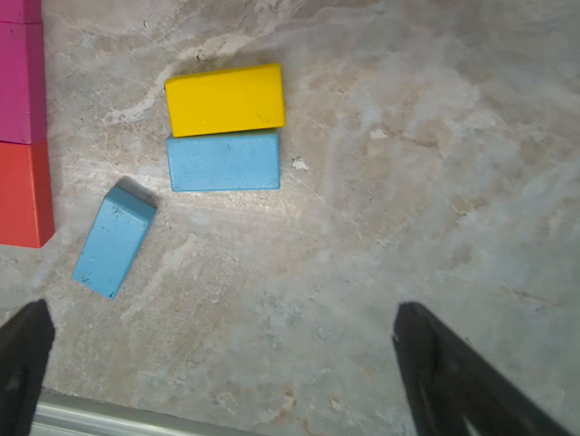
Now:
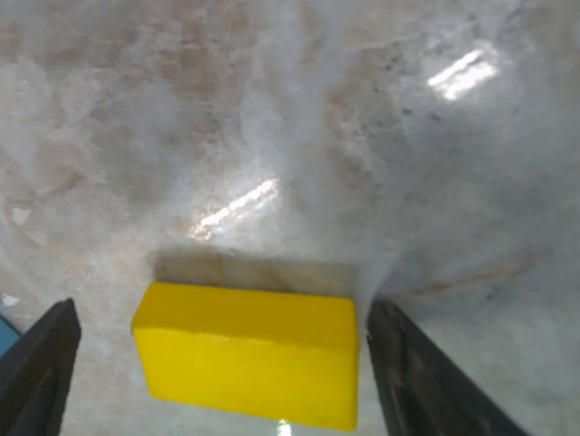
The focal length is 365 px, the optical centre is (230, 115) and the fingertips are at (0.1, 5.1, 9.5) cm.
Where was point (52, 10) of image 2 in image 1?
[511, 87]
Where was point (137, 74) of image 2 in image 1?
[513, 134]
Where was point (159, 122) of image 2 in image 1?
[498, 156]
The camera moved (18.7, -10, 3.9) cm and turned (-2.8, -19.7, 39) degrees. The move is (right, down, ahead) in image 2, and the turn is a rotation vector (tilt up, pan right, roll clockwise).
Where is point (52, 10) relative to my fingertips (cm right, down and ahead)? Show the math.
In image 1: (511, 87)
Lens distortion: small
Without the rotation = (511, 87) rotated by (2.8, 19.7, -39) degrees = (652, -244)
Disparity in x = 652 − 52 = 600 px
Pixels from centre = 652 − 230 = 422 px
Depth = (focal length × move right − pixels from centre × move ahead) / disparity = (365 × 18.7 − 422 × 3.9) / 600 = (6825.5 − 1645.8) / 600 = 5179.7 / 600 = 8.6 cm
Right of the camera ≈ -4.2 cm
Down from the camera ≈ -2.3 cm
Offset = (right, down, depth) − fingertips = (-4.2, -2.3, 8.6) − (0.1, 5.1, 9.5) = (-4.3, -7.4, -0.9) cm
Between the fingers? no
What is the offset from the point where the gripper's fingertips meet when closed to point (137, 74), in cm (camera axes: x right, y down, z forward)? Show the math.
In image 1: (513, 134)
Lens distortion: small
Without the rotation = (513, 134) rotated by (2.8, 19.7, -39) degrees = (703, -198)
Disparity in x = 703 − 137 = 566 px
Pixels from centre = 703 − 230 = 473 px
Depth = (focal length × move right − pixels from centre × move ahead) / disparity = (365 × 18.7 − 473 × 3.9) / 566 = (6825.5 − 1844.7) / 566 = 4980.8 / 566 = 8.8 cm
Right of the camera = (x − centre x) × depth / focal length = (137 − 230) × 8.8 / 365 = -2.2 cm
Down from the camera = (y − centre y) × depth / focal length = (74 − 115) × 8.8 / 365 = -1.0 cm
Offset = (right, down, depth) − fingertips = (-2.2, -1.0, 8.8) − (0.1, 5.1, 9.5) = (-2.3, -6.1, -0.7) cm
Between the fingers? no
